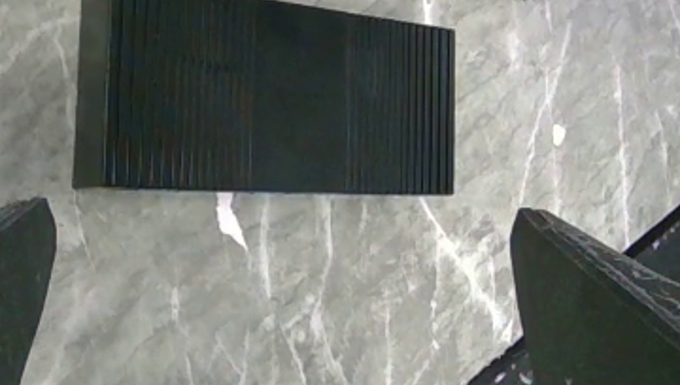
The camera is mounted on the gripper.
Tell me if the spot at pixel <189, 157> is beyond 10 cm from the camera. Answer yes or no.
Yes
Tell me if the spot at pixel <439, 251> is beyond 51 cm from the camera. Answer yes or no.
No
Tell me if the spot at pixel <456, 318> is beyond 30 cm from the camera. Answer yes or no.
Yes
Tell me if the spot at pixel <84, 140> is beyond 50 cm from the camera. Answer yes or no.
No
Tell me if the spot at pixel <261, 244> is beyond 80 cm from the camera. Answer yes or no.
No
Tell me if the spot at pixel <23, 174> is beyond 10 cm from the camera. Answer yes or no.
Yes
